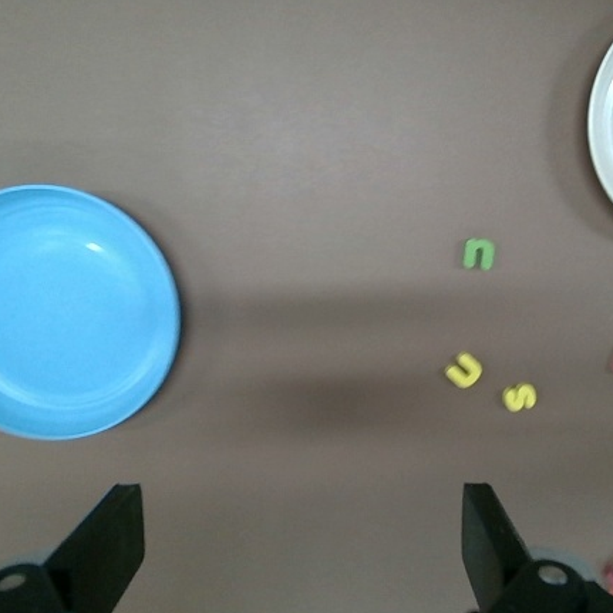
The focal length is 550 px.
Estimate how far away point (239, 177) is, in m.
0.435
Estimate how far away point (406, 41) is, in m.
0.426
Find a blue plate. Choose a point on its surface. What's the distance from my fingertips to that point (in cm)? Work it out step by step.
Where the fingertips would meet: pixel (304, 496), depth ≈ 16.4 cm
Blue plate: pixel (44, 299), depth ≈ 43.5 cm
Ahead = object depth - fingertip depth = 43.5 - 16.4 = 27.1 cm
Right of the fingertips ≈ -22.3 cm
Down from the fingertips ≈ -5.3 cm
Total distance = sqrt(ahead^2 + right^2 + down^2) = sqrt(27.1^2 + (-22.3)^2 + (-5.3)^2) = 35.5 cm
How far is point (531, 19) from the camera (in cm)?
42.8
